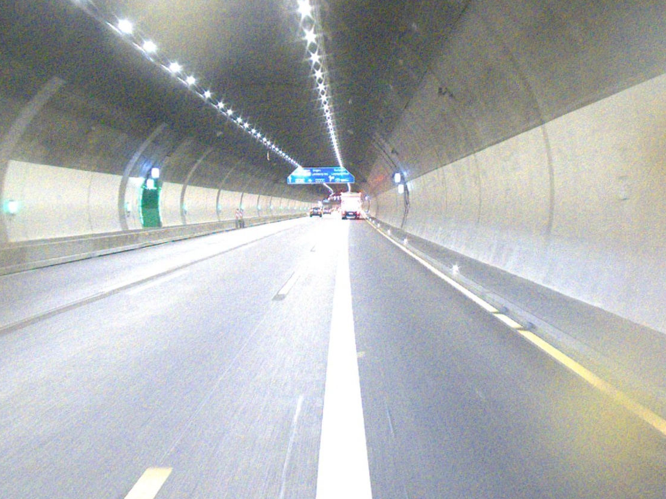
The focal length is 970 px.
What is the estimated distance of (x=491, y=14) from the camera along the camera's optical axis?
17.9 meters

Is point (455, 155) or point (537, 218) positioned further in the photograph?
point (455, 155)

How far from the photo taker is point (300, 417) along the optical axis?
7.03 metres

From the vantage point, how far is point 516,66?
740 inches

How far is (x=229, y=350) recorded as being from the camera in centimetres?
1043

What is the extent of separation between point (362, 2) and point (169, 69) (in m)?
18.9

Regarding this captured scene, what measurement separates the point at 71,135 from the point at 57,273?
2124cm

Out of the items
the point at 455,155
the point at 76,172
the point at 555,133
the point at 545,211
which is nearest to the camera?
the point at 555,133

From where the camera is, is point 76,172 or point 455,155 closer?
point 455,155

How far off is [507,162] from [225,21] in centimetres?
1627

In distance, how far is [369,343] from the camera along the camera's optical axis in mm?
10979

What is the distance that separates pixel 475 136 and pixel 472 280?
8.53 meters

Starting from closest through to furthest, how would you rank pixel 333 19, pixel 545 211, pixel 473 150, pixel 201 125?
1. pixel 545 211
2. pixel 473 150
3. pixel 333 19
4. pixel 201 125

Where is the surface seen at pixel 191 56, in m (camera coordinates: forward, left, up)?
(42.59, 6.23, 8.12)

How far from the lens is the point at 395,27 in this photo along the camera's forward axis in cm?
2637

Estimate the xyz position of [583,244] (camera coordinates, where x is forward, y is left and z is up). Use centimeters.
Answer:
(1611, -420, 8)

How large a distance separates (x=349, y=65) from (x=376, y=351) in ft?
98.6

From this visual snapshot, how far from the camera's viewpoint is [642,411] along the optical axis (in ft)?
24.5

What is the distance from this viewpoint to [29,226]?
129ft

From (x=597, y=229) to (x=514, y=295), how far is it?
1.97 m

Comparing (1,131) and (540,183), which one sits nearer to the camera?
(540,183)

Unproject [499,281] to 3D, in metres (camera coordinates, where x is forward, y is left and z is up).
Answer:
(19.49, -3.36, -0.61)

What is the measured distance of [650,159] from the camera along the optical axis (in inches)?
501
